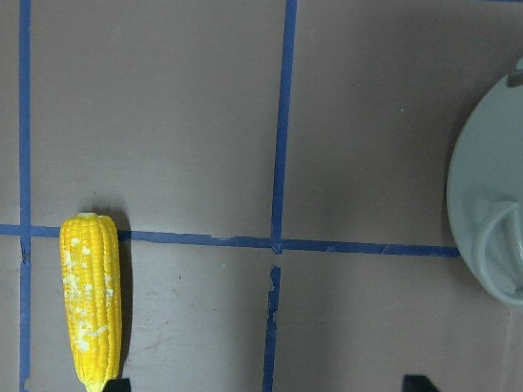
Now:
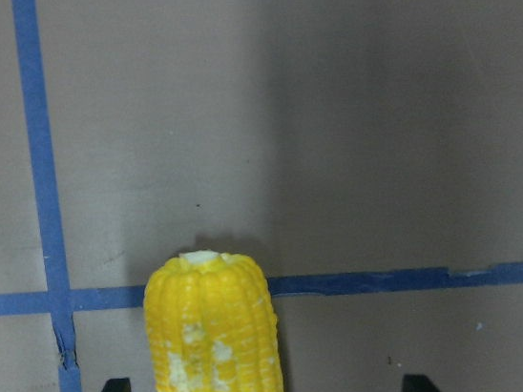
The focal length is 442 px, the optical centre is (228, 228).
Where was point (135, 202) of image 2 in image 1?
[66, 187]
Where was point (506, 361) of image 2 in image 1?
[237, 284]
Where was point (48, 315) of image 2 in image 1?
[18, 236]
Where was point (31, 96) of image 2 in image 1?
[22, 133]
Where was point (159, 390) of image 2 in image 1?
[61, 269]
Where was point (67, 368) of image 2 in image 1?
[24, 263]
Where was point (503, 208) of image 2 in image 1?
[238, 210]
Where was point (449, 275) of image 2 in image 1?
[211, 239]
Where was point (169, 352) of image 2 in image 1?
[65, 250]
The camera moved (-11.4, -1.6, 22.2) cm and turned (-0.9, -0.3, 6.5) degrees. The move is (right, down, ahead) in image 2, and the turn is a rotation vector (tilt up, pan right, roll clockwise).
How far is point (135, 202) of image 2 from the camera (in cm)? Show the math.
In image 1: (66, 187)
Lens distortion: small
Without the rotation = (66, 187) rotated by (0.9, 0.3, -6.5) degrees = (64, 199)
Disparity in x = 64 − 135 = -71 px
Pixels from centre = 64 − 228 = -164 px
Depth = (focal length × move right − pixels from centre × move ahead) / disparity = (442 × (-11.4) − (-164) × 22.2) / (-71) = (-5038.8 − (-3640.8)) / (-71) = -1398 / (-71) = 19.7 cm
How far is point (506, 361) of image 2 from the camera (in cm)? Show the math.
In image 1: (237, 284)
Lens distortion: small
Without the rotation = (237, 284) rotated by (0.9, 0.3, -6.5) degrees = (245, 275)
Disparity in x = 245 − 506 = -261 px
Pixels from centre = 245 − 228 = 17 px
Depth = (focal length × move right − pixels from centre × move ahead) / disparity = (442 × (-11.4) − 17 × 22.2) / (-261) = (-5038.8 − 377.4) / (-261) = -5416.2 / (-261) = 20.8 cm
